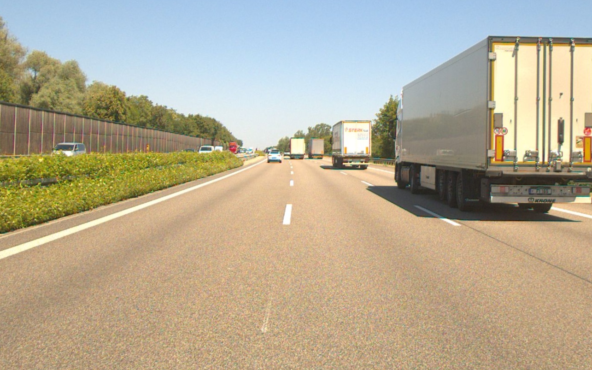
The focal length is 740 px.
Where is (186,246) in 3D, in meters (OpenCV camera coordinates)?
(-1.79, 0.95, 12.37)

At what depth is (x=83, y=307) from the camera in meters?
7.51

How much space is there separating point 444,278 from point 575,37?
8464 mm

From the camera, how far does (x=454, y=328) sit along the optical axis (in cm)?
652

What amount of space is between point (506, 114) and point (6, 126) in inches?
2511

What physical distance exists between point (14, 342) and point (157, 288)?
2406 mm

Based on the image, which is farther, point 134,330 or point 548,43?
point 548,43

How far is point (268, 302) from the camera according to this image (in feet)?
25.9

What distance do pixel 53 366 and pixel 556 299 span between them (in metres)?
5.07

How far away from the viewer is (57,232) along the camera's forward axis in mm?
14328

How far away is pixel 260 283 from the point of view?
8815mm

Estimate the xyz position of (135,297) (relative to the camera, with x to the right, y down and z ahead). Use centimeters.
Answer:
(-168, 111, 793)

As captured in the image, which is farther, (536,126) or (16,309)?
(536,126)

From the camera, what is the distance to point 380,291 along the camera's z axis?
27.3 feet

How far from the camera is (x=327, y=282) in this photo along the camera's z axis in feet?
29.0

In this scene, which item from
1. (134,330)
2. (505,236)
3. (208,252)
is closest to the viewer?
(134,330)

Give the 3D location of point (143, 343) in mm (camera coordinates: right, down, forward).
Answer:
(-1225, 1211, 6137)

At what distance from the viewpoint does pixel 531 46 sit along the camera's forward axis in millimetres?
15386

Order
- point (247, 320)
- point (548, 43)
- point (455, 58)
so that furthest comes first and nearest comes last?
point (455, 58), point (548, 43), point (247, 320)

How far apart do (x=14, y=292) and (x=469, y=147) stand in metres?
12.6

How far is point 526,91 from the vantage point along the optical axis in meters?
15.4

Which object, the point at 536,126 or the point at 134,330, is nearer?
the point at 134,330

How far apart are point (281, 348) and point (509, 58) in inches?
441
